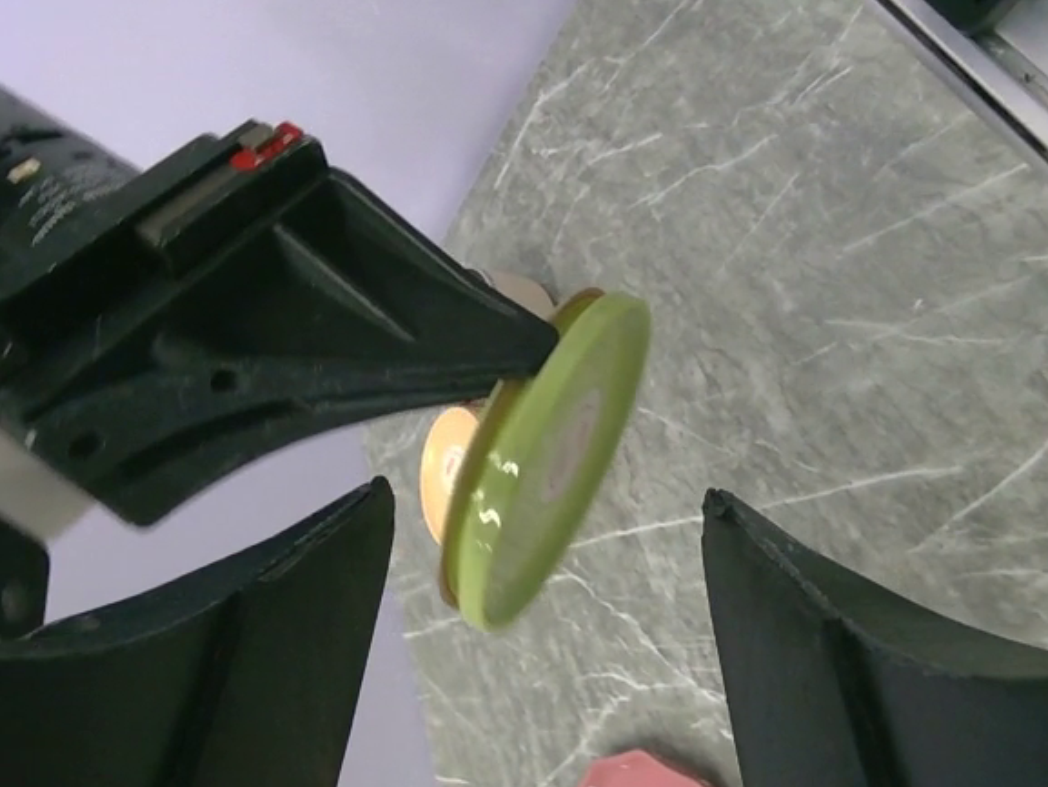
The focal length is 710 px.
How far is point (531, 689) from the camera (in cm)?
59.1
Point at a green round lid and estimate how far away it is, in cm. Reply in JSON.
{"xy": [543, 446], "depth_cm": 18.1}
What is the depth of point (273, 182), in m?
0.181
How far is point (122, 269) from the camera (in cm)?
16.8
